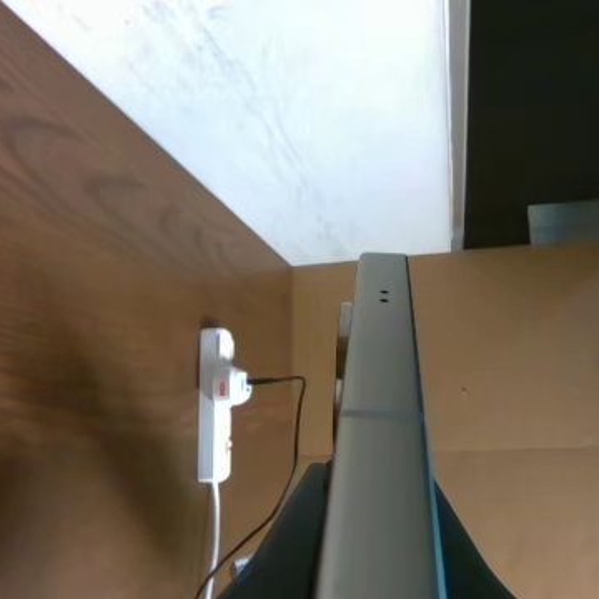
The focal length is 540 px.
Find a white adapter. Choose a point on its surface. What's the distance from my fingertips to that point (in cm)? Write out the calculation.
Where the fingertips would meet: pixel (364, 491), depth ≈ 9.5 cm
White adapter: pixel (223, 380), depth ≈ 71.3 cm
Forward = object depth - fingertip depth = 71.3 - 9.5 = 61.8 cm
Right of the fingertips ≈ -19.2 cm
Down from the fingertips ≈ 7.2 cm
Straight-line distance = √(forward² + right² + down²) = √(61.8² + (-19.2)² + 7.2²) = 65.1 cm
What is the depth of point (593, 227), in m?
1.077
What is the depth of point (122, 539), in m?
0.543
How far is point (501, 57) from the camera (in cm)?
62.1
